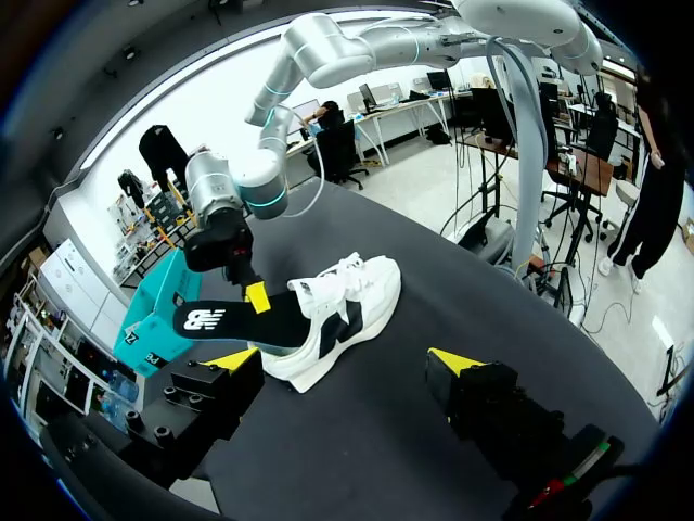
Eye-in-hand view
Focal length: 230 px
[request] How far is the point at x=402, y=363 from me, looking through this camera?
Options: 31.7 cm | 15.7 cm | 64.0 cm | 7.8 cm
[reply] 31.7 cm
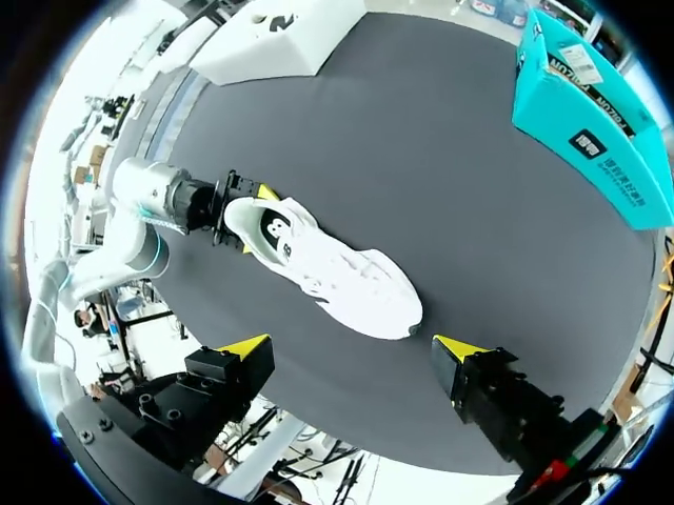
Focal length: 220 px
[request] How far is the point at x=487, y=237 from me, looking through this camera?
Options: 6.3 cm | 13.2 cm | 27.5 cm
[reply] 27.5 cm
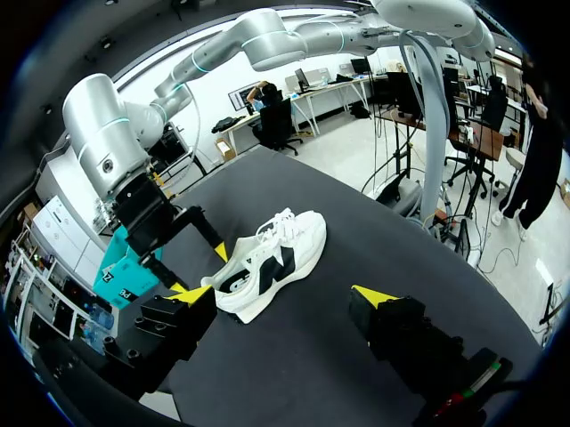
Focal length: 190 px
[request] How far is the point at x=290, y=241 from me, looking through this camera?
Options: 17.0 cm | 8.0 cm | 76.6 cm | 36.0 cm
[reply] 36.0 cm
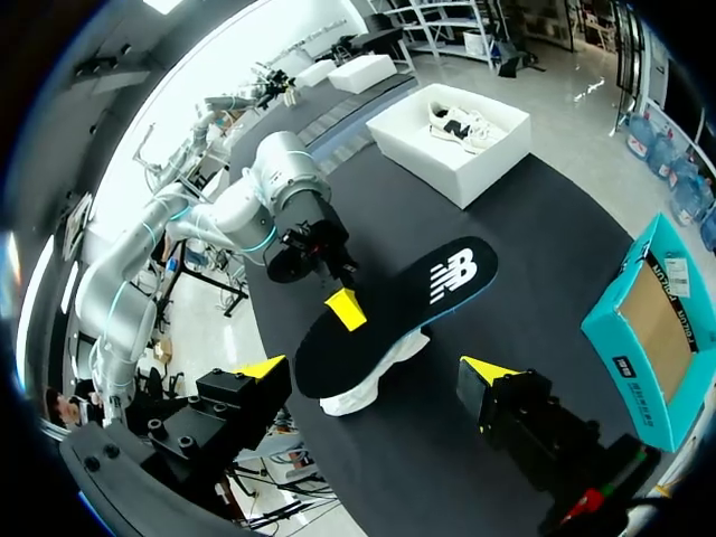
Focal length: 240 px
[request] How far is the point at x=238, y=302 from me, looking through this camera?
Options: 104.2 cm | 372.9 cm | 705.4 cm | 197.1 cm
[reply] 197.1 cm
